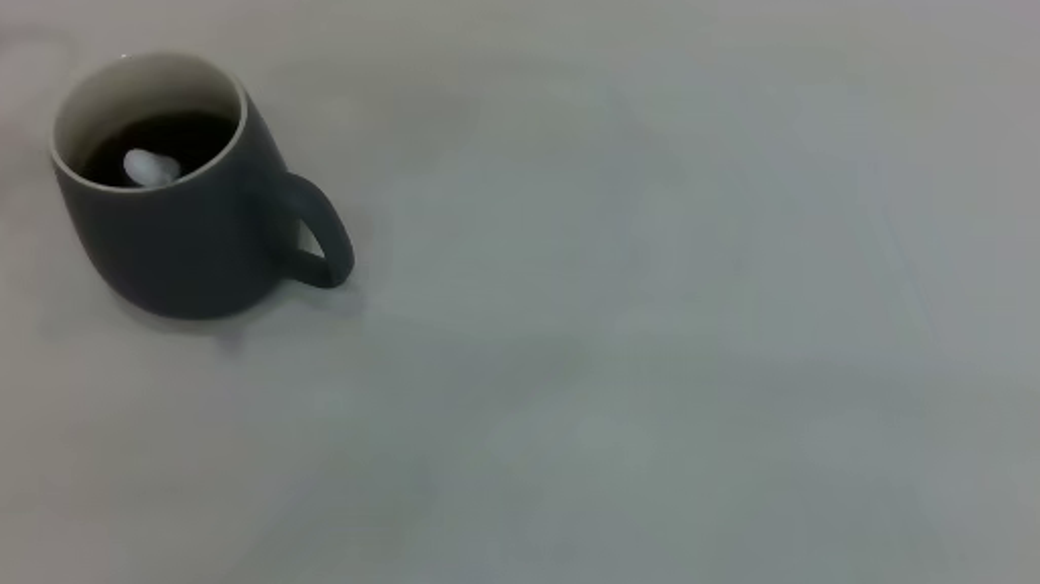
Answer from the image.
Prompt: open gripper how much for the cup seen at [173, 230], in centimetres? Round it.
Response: About 10 cm across.

